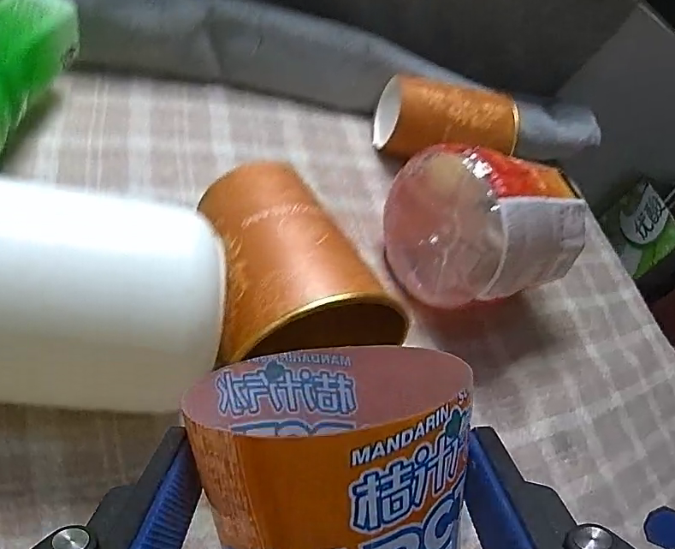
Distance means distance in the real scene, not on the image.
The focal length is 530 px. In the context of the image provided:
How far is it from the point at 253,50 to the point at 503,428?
0.27m

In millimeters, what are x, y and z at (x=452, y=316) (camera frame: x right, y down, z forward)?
(65, 23, 294)

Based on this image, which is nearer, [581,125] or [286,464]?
[286,464]

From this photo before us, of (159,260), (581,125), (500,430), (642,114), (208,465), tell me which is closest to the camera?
(208,465)

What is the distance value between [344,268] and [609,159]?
23.57 inches

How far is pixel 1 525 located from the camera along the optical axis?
134 mm

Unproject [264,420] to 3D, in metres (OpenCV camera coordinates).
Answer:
(-0.013, 0.026, 0.092)

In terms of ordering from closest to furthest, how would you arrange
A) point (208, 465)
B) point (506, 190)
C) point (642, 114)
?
1. point (208, 465)
2. point (506, 190)
3. point (642, 114)

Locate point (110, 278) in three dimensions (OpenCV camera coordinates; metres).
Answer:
(-0.063, 0.001, 0.137)

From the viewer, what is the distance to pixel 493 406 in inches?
10.40

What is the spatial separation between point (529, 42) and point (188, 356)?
1.415ft

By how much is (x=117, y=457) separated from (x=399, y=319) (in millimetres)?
115

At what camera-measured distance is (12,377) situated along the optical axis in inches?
5.15

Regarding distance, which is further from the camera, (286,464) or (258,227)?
(258,227)

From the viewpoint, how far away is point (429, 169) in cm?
26.0

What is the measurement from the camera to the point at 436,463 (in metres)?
0.09

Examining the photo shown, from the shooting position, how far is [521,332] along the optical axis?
1.027ft

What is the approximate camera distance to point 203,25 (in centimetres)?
29.0

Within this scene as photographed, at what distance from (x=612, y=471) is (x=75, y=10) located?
405mm

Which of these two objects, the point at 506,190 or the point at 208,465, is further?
the point at 506,190

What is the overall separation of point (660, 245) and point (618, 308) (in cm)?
36.5

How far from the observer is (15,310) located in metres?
0.12

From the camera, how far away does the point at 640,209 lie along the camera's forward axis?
0.69 meters
